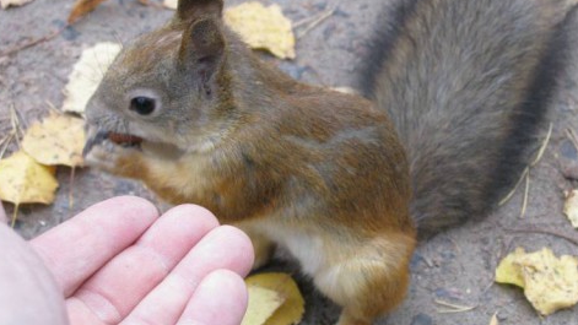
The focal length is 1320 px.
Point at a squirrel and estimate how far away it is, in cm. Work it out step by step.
Pixel: (342, 141)
Edge pixels: (88, 163), (552, 75)
Span in the image = sqrt((552 - 88)^2 + (163 - 75)^2) = 472 px
True span: about 24.0 cm
Depth = focal length * true span / span in the image = 1320 * 24.0 / 472 = 67.1 cm
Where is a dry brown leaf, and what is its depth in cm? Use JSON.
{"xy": [544, 279], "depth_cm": 71.6}
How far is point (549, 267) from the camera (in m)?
0.722
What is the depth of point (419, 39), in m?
0.751
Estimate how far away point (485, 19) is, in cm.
74.9
